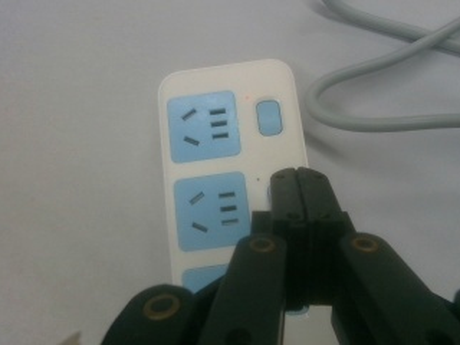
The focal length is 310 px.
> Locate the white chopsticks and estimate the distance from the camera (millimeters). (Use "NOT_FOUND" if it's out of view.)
NOT_FOUND
> Before I go further, how long is the blue switch @ <270, 117>? Answer in millimeters. Digits only. (Use "NOT_FOUND" if it's out of view.)
18
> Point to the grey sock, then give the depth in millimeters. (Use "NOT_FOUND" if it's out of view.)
NOT_FOUND
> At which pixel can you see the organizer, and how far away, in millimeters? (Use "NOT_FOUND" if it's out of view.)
NOT_FOUND
> Find a power strip. Give the pixel, then the depth in millimeters. (Use "NOT_FOUND" if it's out of view.)
<204, 166>, 150 millimeters
